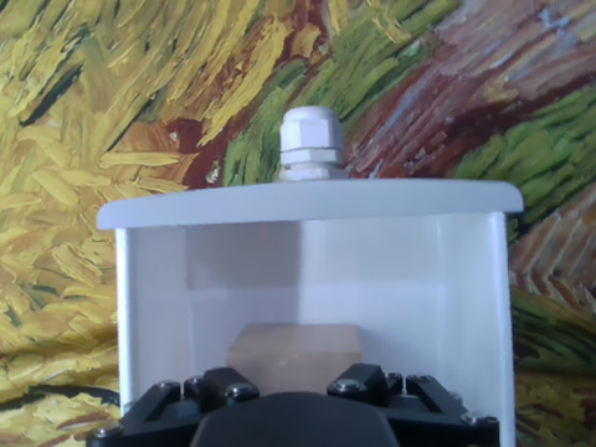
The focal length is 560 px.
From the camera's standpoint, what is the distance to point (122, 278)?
22.2 cm

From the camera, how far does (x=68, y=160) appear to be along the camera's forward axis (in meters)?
0.409

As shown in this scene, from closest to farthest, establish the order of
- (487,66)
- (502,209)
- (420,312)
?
1. (502,209)
2. (420,312)
3. (487,66)

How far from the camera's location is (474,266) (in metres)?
0.242

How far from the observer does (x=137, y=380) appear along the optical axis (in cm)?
22.7

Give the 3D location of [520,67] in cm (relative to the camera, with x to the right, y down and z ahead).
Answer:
(15.8, -11.1, 39.8)

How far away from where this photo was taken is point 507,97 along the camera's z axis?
0.398 meters

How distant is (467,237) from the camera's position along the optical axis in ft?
0.814

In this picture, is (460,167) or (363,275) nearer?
(363,275)

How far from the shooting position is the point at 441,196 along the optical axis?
211mm

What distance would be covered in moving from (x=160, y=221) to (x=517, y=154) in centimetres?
28.0

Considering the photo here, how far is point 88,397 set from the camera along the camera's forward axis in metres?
0.408

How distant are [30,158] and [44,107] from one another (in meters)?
0.038

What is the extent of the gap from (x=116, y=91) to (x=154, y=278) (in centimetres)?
20.8

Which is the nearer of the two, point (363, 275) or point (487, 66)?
point (363, 275)

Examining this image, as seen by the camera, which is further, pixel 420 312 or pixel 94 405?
pixel 94 405

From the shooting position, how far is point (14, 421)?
1.345ft

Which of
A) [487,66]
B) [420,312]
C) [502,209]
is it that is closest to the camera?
[502,209]

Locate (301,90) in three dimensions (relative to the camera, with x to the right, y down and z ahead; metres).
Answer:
(0.002, -0.096, 0.404)

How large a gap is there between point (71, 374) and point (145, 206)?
24.6 centimetres

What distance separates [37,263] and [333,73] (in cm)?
25.4

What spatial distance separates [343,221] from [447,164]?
5.49 inches

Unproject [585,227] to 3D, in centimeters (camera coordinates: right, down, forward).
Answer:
(20.3, 0.3, 39.6)
